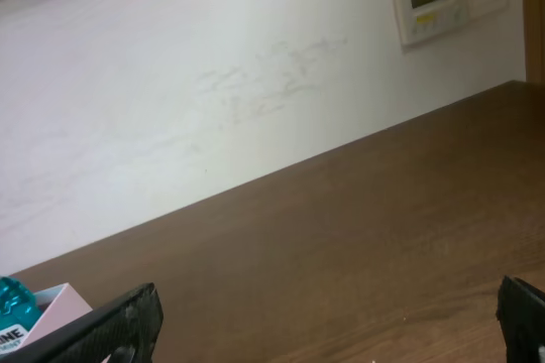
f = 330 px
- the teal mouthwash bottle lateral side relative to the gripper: left
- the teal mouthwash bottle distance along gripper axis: 130 mm
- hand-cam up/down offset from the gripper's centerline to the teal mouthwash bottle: 143 mm down
